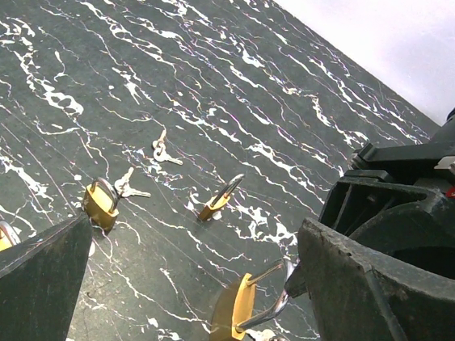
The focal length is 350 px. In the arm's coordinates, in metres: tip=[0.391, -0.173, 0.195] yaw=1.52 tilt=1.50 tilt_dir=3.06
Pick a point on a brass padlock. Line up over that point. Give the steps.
Brass padlock: pixel (232, 311)
Going straight down, the gripper lands at: (113, 322)
Offset right in the picture: about 0.088 m
Offset up in the picture: about 0.006 m
Picture right, in the arm's axes = (cos(yaw), sin(yaw)) = (cos(1.52), sin(1.52)) = (0.051, 0.999)
Picture up, in the arm's axes = (-sin(yaw), cos(yaw)) = (-0.999, 0.051)
Move = offset right * picture right + offset up * picture up = 0.088 * (0.051, 0.999) + 0.006 * (-0.999, 0.051) = (-0.002, 0.088) m
New position = tip + move = (0.391, -0.173) + (-0.002, 0.088) = (0.389, -0.085) m
Length of the move = sqrt((-0.002)^2 + 0.088^2) = 0.088 m
Lined up before the move (within 0.02 m)? 0.088 >= 0.02, so no
